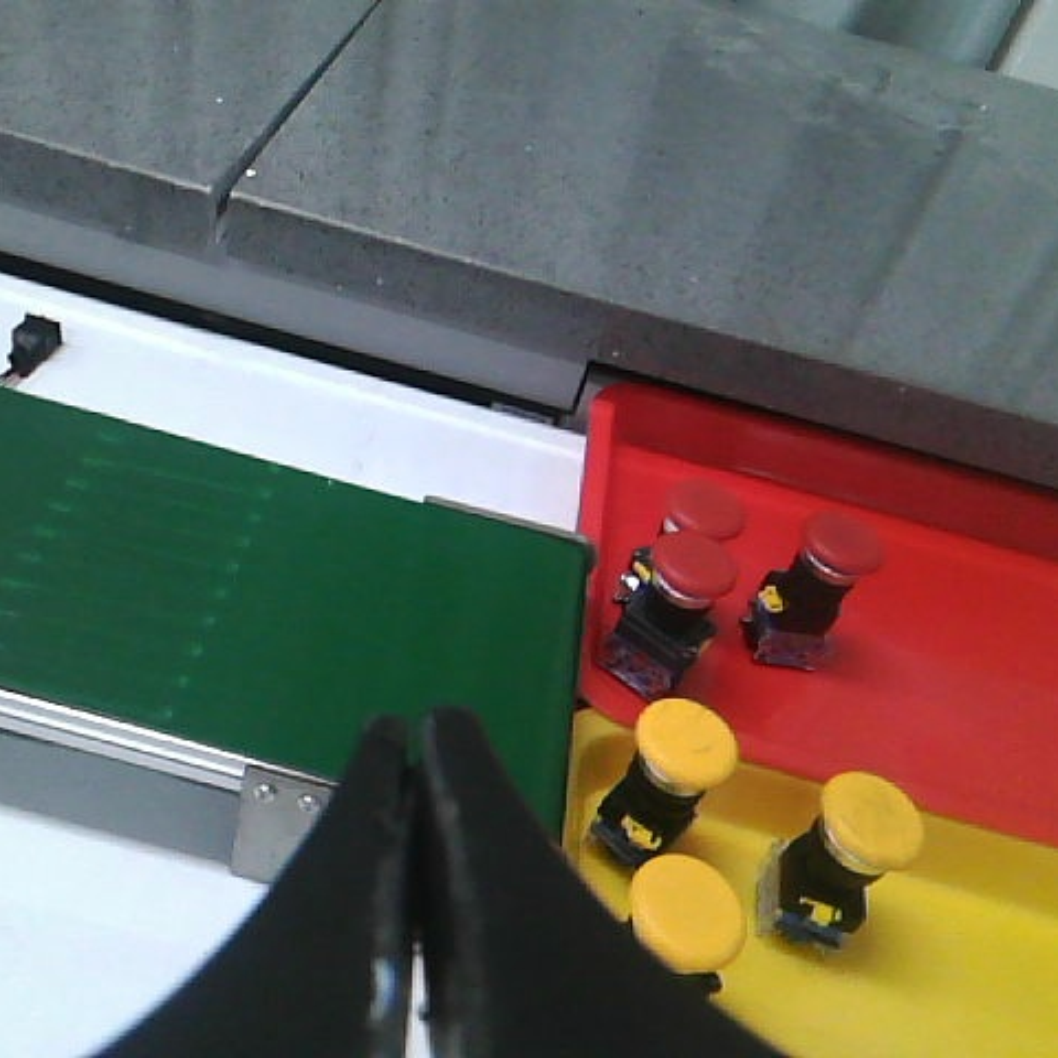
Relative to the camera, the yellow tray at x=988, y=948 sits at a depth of 44.1 centimetres.
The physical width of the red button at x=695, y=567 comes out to 3.6 centimetres.
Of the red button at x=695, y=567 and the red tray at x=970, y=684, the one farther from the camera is the red tray.
